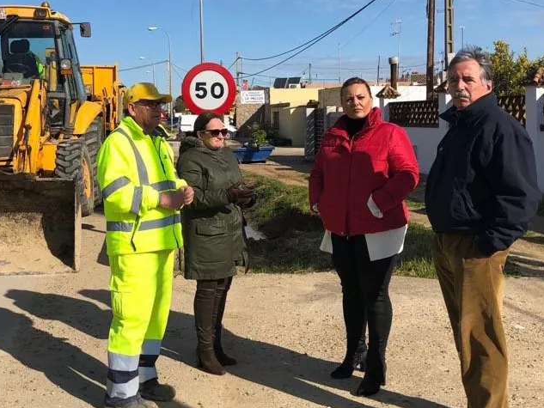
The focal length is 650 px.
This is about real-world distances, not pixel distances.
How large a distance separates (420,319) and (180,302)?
206 cm

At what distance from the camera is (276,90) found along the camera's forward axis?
159 feet

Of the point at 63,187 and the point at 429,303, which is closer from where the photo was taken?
the point at 429,303

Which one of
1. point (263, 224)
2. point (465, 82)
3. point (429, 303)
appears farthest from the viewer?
point (263, 224)

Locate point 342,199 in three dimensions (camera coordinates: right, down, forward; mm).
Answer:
(414, -27, 3940)

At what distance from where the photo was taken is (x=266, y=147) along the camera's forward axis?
2425 cm

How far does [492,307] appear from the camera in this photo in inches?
125

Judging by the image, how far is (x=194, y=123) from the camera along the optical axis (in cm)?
448

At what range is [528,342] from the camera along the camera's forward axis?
4.81m

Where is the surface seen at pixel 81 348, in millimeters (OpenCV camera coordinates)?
(-1397, 1058, 4723)

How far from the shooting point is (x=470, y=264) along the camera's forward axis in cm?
317

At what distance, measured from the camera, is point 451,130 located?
3.31 m

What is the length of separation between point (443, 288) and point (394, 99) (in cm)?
2083

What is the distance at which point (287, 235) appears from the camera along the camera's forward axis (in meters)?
10.6

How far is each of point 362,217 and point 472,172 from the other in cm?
85

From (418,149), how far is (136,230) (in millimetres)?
16285

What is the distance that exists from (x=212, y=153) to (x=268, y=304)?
6.50ft

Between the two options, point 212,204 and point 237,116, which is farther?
point 237,116

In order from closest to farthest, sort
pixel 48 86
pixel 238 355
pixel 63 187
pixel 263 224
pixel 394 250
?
pixel 394 250 → pixel 238 355 → pixel 63 187 → pixel 48 86 → pixel 263 224

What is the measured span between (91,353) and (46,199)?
2739 millimetres

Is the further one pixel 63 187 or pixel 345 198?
pixel 63 187

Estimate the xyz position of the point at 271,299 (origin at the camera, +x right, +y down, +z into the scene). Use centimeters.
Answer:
(-1, 85, 593)

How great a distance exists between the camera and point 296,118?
36206mm
